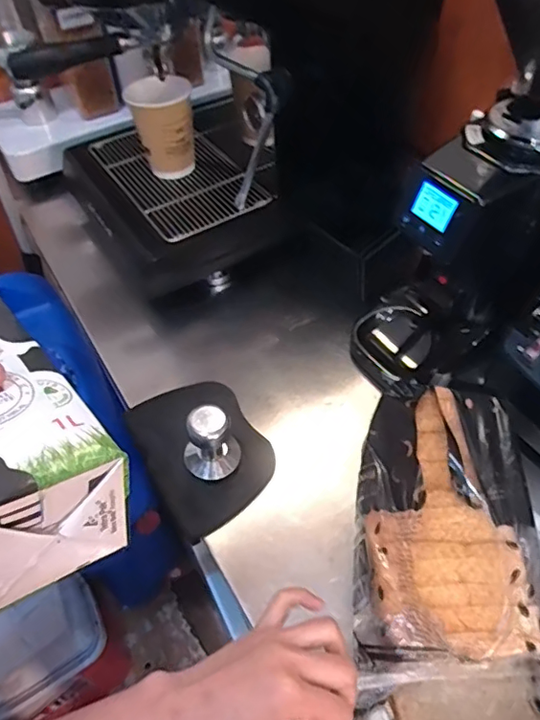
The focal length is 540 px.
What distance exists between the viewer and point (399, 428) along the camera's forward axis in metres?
0.43

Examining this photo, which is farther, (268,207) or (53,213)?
(53,213)

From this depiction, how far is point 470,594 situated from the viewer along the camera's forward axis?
1.230ft

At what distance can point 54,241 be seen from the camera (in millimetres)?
1100

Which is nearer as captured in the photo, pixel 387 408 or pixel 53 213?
pixel 387 408

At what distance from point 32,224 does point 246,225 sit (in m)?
0.54

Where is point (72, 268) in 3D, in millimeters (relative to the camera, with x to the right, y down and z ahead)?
(-455, -210, 1234)

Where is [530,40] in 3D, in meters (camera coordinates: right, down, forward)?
(0.210, -0.257, 0.432)

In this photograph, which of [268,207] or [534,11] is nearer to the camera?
[534,11]

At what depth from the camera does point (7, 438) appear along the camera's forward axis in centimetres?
23.6

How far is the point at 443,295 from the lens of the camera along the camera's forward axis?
1.936 feet

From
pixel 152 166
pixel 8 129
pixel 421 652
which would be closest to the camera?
pixel 421 652

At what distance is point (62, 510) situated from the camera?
0.24m

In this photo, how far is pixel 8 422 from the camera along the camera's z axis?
0.24 metres

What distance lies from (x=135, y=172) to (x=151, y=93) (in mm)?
122

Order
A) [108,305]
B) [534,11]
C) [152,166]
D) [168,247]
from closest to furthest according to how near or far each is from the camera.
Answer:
[534,11] < [168,247] < [152,166] < [108,305]

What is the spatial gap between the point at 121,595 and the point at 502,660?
1099mm

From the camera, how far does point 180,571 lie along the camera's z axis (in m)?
1.30

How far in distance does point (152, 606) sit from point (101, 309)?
71.8 centimetres

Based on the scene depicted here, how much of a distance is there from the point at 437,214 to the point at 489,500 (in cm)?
25.3

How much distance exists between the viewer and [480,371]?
60.0 centimetres

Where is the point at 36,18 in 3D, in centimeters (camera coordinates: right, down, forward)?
(-42.1, -61.7, 96.8)

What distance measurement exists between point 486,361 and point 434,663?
33.9 cm
